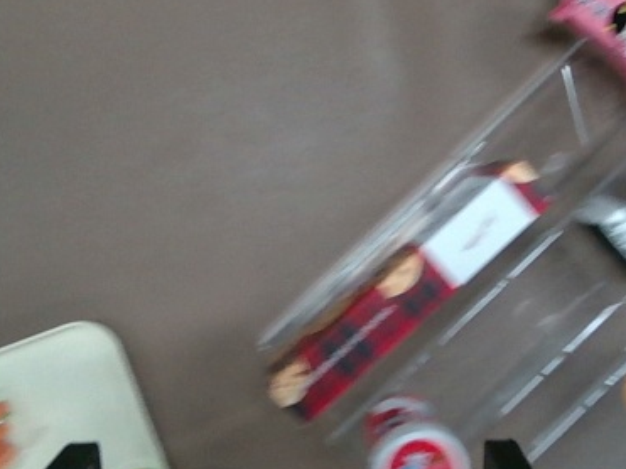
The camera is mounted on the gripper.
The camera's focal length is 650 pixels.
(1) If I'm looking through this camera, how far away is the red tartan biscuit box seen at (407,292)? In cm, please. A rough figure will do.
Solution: 45
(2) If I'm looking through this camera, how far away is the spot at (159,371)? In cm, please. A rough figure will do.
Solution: 56
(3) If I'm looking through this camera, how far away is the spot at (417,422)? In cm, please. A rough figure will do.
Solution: 41
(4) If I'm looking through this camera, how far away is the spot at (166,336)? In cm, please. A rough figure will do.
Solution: 56
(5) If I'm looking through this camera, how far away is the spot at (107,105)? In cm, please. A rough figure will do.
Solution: 56
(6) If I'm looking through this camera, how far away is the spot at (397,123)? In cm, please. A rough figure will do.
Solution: 56
